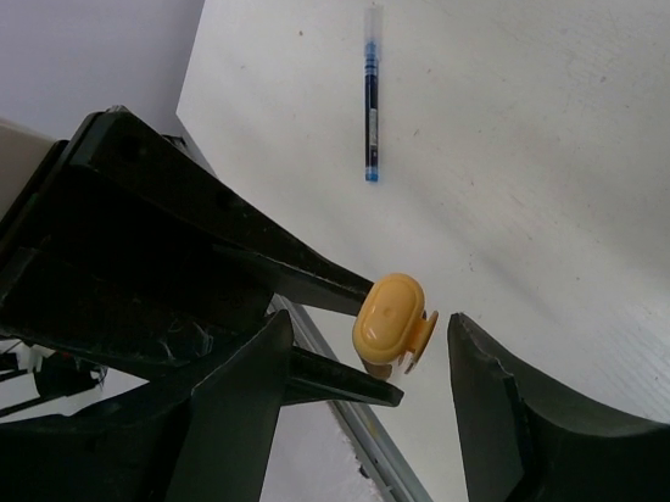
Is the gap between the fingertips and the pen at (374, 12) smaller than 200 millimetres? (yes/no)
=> no
